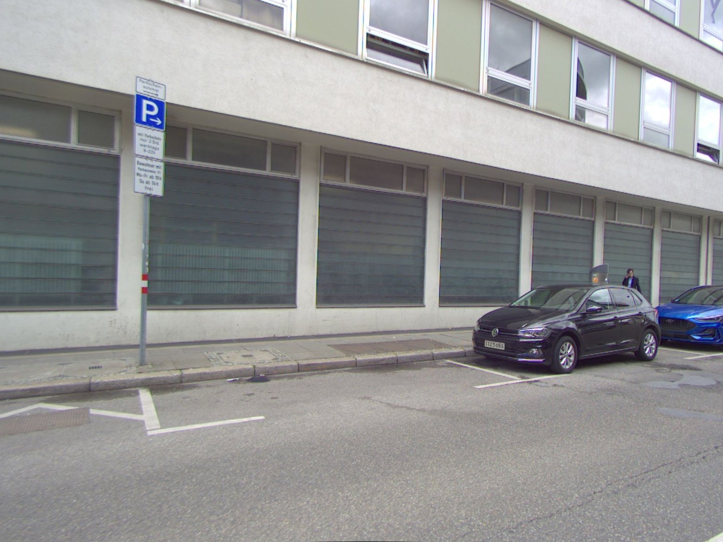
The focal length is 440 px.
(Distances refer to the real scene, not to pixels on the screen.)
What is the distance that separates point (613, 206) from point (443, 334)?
30.3 ft

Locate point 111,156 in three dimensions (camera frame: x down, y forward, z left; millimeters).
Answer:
(-1933, 7930, 4405)

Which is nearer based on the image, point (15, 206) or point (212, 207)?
point (15, 206)

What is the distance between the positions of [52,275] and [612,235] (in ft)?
51.5

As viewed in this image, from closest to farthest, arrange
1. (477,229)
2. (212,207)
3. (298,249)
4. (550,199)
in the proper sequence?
(212,207)
(298,249)
(477,229)
(550,199)

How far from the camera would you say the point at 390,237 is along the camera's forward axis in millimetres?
10738

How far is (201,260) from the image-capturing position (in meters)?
8.72

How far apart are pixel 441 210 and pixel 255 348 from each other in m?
6.08

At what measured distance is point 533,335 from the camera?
283 inches

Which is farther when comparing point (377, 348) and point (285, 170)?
point (285, 170)

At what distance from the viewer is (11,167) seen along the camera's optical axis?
7278 millimetres

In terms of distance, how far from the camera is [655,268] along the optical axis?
16282 millimetres

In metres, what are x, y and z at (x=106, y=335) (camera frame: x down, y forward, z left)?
(1.10, 7.89, 4.48)

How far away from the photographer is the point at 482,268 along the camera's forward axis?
12.4m

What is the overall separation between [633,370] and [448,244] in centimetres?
542

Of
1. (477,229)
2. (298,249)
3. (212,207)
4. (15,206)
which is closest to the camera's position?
(15,206)

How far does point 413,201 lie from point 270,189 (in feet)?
12.3

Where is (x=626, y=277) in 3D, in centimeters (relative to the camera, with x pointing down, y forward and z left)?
(21, 1450, -870)

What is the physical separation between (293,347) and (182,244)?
2958mm

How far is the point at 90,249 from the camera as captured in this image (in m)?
7.87

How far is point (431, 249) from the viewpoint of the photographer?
11.3 m

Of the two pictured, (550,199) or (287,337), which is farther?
(550,199)

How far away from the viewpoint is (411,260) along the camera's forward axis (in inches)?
441
